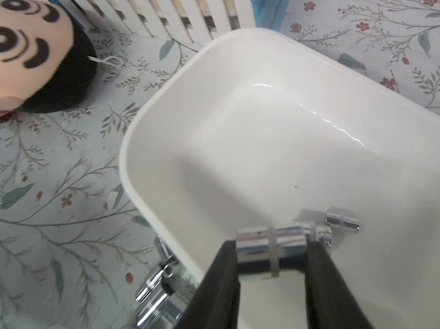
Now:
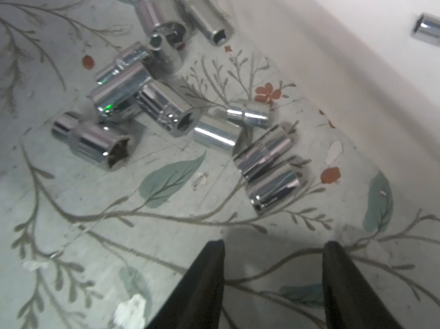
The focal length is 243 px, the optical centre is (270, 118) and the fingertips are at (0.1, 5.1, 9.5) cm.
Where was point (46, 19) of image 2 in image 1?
[102, 249]
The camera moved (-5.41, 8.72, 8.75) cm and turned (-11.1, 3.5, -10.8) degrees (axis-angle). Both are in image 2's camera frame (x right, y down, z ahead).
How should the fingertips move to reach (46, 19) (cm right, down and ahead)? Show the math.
Same point in image 1: (102, 249)
Lens distortion: small, but non-square pixels can throw off triangulation
Depth by eye: about 13.4 cm
Right of the camera: about -12.4 cm
Down from the camera: about -5.1 cm
From the fingertips = (right, down, depth) - fingertips = (-12.4, -5.1, 13.4) - (0.1, 5.1, 9.5) = (-12.5, -10.2, 3.9) cm
Between the fingers? no
